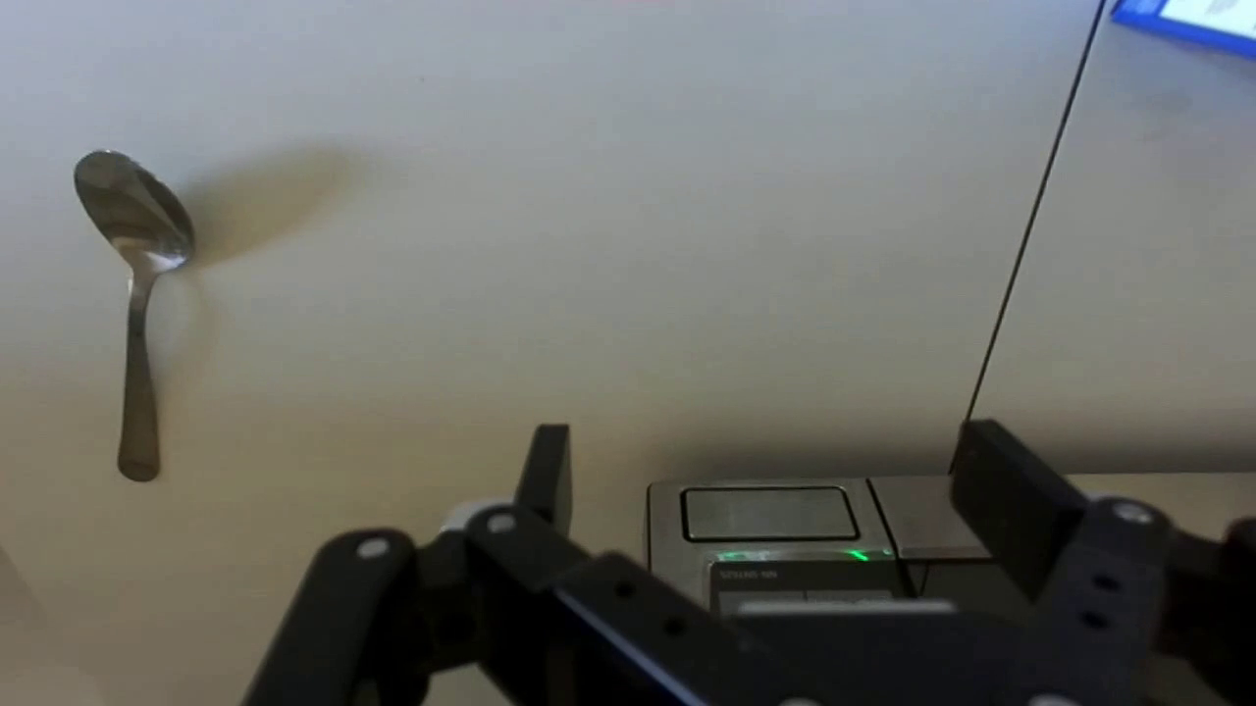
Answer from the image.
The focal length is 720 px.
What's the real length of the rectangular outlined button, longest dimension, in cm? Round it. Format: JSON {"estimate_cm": 7}
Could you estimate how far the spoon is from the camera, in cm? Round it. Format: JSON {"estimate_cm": 29}
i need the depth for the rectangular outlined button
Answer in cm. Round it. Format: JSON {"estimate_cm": 28}
